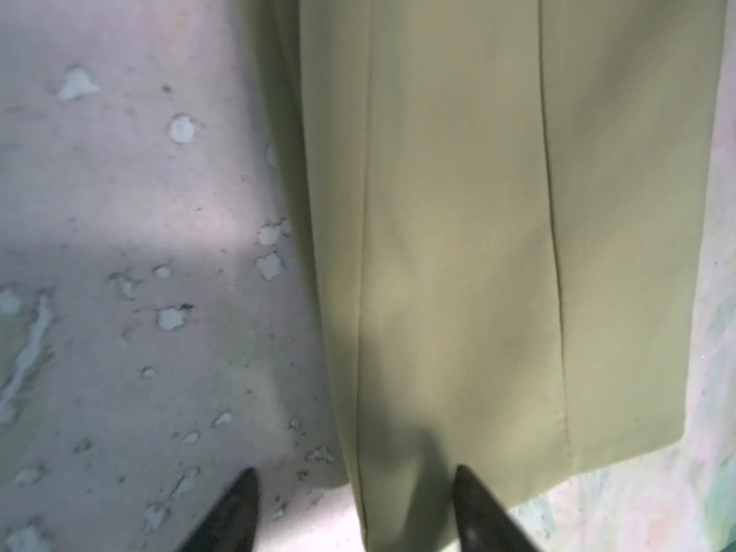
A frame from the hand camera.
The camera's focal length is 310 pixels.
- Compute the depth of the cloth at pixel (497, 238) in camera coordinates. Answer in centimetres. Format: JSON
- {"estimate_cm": 10.7}
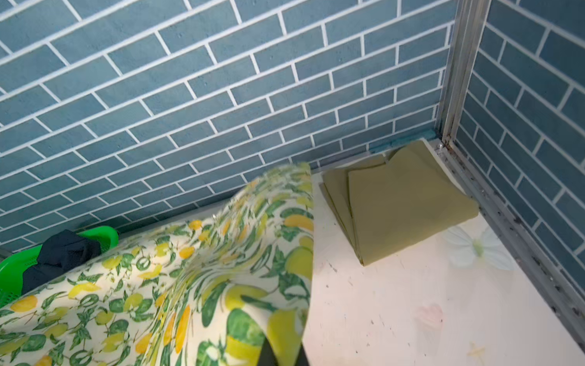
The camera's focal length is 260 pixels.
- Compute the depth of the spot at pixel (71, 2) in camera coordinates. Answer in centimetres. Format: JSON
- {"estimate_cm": 35.3}
